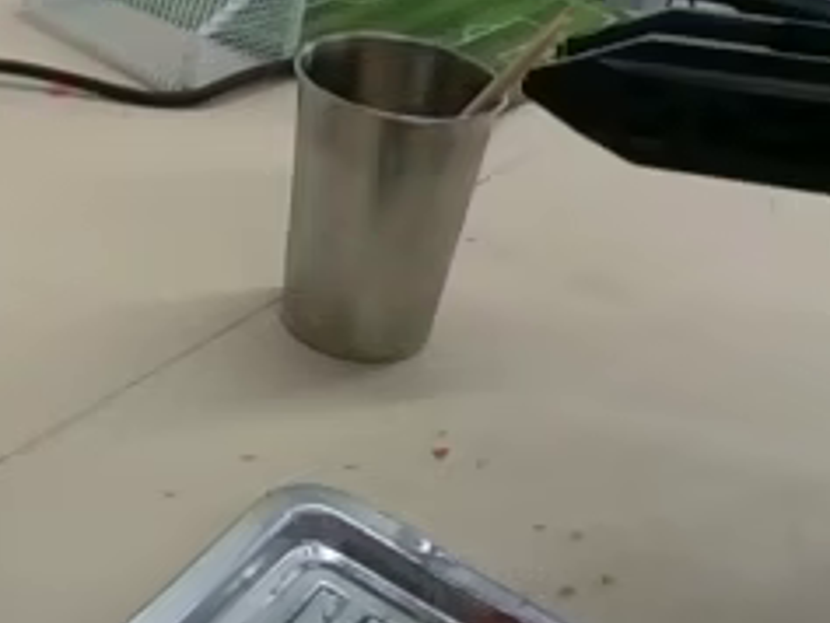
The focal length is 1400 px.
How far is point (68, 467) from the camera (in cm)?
35.4
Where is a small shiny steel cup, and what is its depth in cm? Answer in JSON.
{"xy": [386, 159], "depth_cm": 38.6}
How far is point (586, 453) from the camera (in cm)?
39.6
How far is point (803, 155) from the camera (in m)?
0.293
